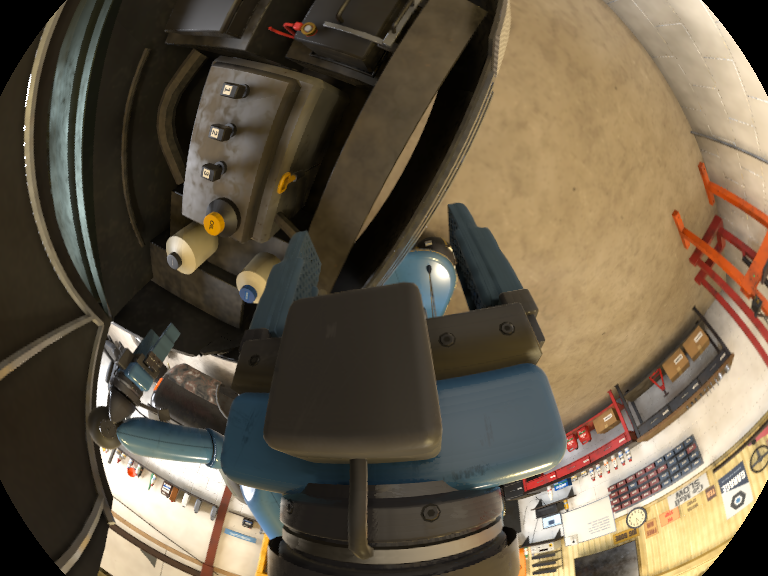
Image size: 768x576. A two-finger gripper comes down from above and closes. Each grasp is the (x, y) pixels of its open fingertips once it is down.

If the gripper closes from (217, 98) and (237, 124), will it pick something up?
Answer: No

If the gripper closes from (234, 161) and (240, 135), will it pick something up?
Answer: No

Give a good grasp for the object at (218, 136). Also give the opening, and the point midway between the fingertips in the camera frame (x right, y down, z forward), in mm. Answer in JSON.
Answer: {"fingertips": [[220, 145], [229, 117]], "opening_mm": 71, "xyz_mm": [-360, -353, 430]}

